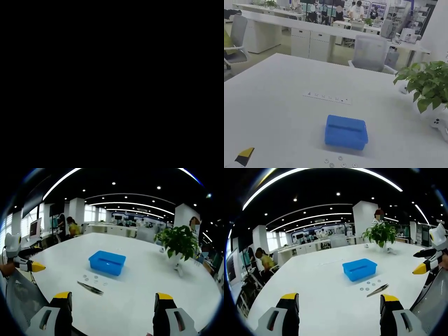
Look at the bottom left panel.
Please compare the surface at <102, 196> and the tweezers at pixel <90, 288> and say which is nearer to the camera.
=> the tweezers at pixel <90, 288>
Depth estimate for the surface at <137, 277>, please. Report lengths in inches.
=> 13.3 inches
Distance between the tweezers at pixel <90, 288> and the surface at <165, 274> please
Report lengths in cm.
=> 42.3 centimeters
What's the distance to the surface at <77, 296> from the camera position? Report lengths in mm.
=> 218 millimeters
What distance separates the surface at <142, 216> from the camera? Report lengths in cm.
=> 446.3 centimeters
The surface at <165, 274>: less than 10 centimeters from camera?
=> no
